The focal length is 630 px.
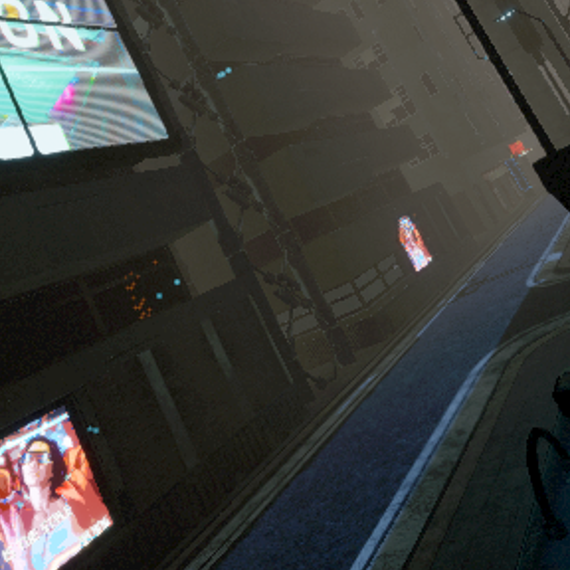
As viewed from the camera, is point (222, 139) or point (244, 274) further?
point (222, 139)

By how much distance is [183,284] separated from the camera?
15.5m

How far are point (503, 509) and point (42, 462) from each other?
6415 mm

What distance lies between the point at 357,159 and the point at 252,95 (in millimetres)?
5435

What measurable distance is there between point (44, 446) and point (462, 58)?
120 feet

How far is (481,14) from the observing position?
22.1m

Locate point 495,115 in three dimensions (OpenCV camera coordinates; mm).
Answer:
(13174, -10738, 39044)

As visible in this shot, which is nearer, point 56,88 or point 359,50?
point 56,88

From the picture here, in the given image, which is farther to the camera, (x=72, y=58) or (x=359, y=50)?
(x=359, y=50)

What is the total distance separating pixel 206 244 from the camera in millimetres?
21777

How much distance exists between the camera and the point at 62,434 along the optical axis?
1034 cm

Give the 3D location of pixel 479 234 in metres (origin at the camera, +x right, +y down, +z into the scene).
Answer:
(10.56, -3.01, 35.25)

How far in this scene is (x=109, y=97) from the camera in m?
13.3

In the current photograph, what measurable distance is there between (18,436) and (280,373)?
6.48m

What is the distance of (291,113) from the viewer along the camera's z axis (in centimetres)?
2045

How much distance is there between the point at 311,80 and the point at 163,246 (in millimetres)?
10706

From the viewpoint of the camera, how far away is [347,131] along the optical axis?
1057 inches

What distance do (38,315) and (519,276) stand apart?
13.5 m

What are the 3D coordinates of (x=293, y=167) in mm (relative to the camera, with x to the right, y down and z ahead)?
(264, -3719, 19316)

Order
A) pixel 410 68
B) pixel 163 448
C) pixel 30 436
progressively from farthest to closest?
pixel 410 68 → pixel 163 448 → pixel 30 436

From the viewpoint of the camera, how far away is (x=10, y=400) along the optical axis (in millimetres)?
9828

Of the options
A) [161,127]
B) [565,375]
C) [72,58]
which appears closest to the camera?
[565,375]

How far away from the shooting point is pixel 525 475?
794cm
